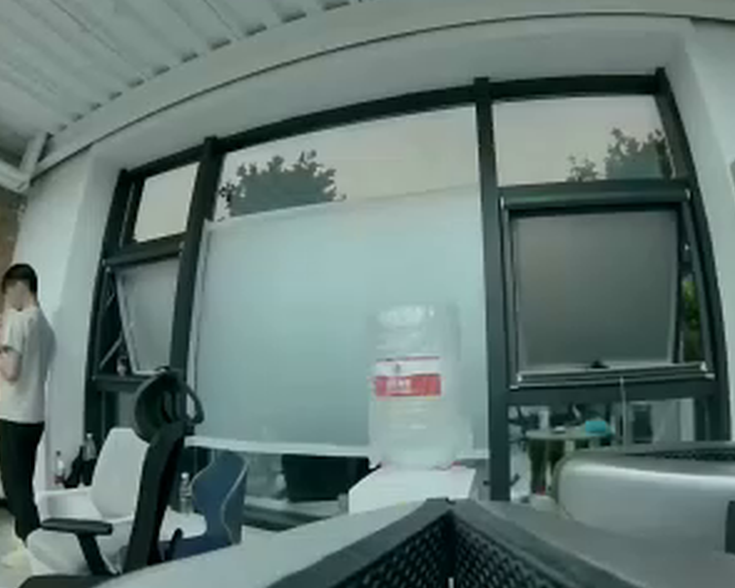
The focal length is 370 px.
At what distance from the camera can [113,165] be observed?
2.682 meters

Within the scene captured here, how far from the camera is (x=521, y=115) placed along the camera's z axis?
1743mm

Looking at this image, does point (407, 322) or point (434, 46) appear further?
point (434, 46)

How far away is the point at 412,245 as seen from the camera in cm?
175.8

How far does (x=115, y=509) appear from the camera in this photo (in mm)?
1441

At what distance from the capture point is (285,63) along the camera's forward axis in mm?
1890

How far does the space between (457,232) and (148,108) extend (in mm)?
2125

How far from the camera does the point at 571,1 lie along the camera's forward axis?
133.8cm

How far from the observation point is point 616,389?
4.021 feet

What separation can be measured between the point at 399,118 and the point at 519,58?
70.6 cm

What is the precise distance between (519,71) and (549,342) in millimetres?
1377

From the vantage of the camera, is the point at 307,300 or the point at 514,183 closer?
the point at 514,183

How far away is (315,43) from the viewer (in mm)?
1794

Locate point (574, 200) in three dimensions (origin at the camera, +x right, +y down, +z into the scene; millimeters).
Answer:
(875, -420, 1446)

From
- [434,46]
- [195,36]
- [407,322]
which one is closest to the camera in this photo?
[407,322]

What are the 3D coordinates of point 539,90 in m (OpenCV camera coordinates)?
(0.843, -1.071, 1.690)

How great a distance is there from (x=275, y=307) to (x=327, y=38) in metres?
1.407

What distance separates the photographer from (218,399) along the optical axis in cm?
201.8

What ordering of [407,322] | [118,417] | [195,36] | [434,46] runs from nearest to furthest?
1. [407,322]
2. [434,46]
3. [195,36]
4. [118,417]

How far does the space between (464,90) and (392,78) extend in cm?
38.6

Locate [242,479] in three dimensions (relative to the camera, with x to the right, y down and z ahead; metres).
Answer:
(-0.488, 0.686, 1.333)

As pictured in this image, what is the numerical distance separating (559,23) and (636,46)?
39.7 centimetres

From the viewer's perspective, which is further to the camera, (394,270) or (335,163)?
(335,163)
